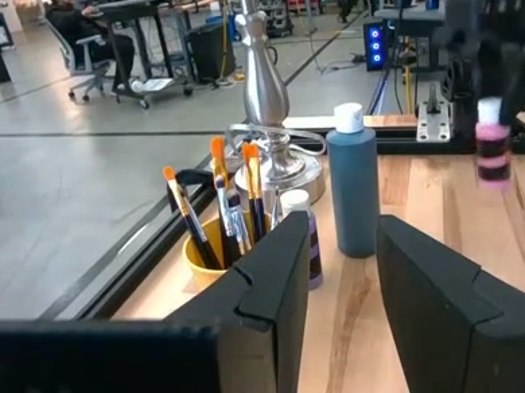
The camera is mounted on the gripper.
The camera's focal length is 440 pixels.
If the image were rotated 90 degrees clockwise, would the blue bottle at x=350, y=139 be above or below the yellow cup at x=213, y=233? below
If the gripper slid straight sideways into the yellow cup at x=213, y=233, which side of the yellow cup at x=213, y=233, as the camera sees it, would not take the hit, left or right? left
